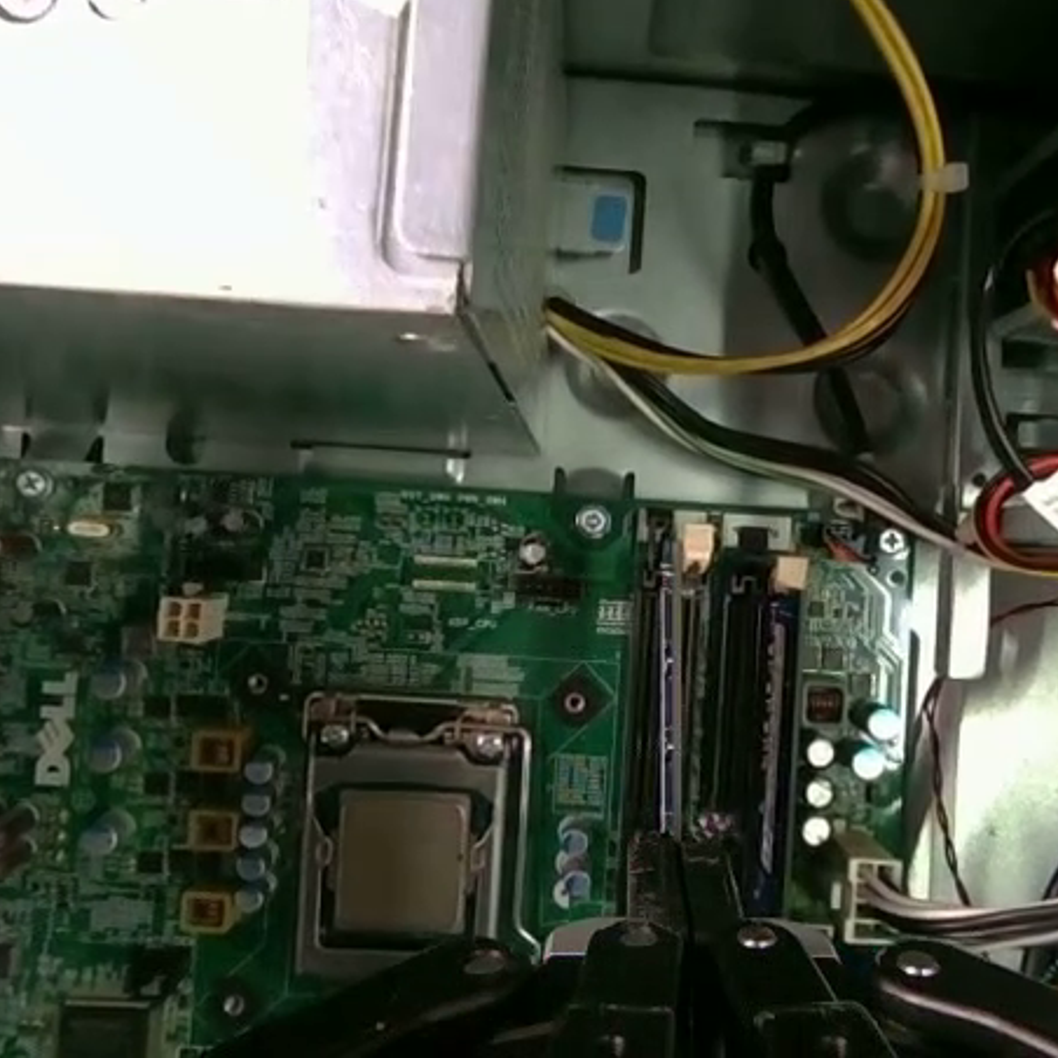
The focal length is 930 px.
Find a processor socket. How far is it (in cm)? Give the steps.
Pixel: (403, 860)
Edges: (304, 837), (522, 840)
Size in pixels = sqrt((522 - 304)^2 + (840 - 837)^2) = 218 px
Physical size ≈ 5.0 cm
Distance = focal length * physical size / size in pixels = 930 * 5.0 / 218 = 21.3 cm
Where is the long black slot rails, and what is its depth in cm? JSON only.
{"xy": [740, 684], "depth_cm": 21.3}
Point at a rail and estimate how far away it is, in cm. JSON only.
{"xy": [672, 684], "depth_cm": 21.8}
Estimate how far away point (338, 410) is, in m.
0.161
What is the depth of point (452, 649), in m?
0.221
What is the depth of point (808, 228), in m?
0.239
